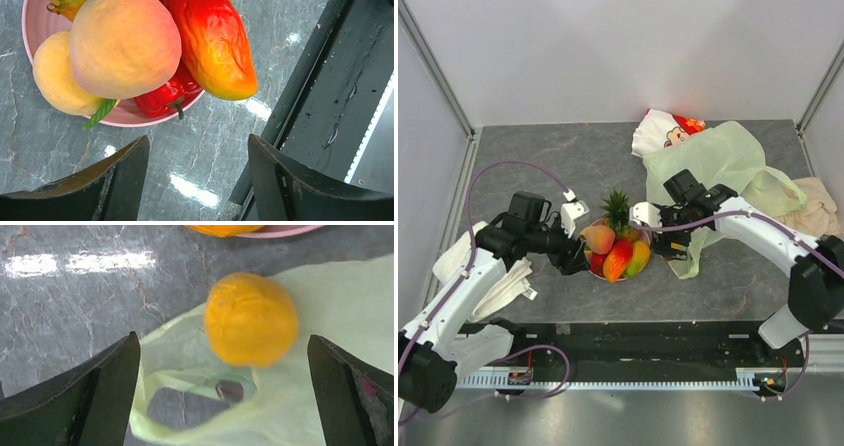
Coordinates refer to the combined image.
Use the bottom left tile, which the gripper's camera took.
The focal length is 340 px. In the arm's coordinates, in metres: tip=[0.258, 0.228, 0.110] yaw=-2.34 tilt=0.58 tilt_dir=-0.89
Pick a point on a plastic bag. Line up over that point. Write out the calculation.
Plastic bag: pixel (388, 313)
Spot straight below the gripper: (216, 305)
Error right in the picture ≈ 0.134 m
Error up in the picture ≈ -0.026 m
Picture right, in the arm's axes = (cos(yaw), sin(yaw)) = (cos(-2.34), sin(-2.34)) = (-0.696, -0.718)
Picture up, in the arm's axes = (-sin(yaw), cos(yaw)) = (0.718, -0.696)
Move = error right · picture right + error up · picture up = 0.134 · (-0.696, -0.718) + (-0.026) · (0.718, -0.696) = (-0.112, -0.078) m
New position = tip + move = (0.258, 0.228) + (-0.112, -0.078) = (0.146, 0.150) m
Distance to move = √((-0.112)² + (-0.078)²) = 0.136 m
Lined up before the move (within 0.02 m)? 0.136 ≥ 0.02, so no
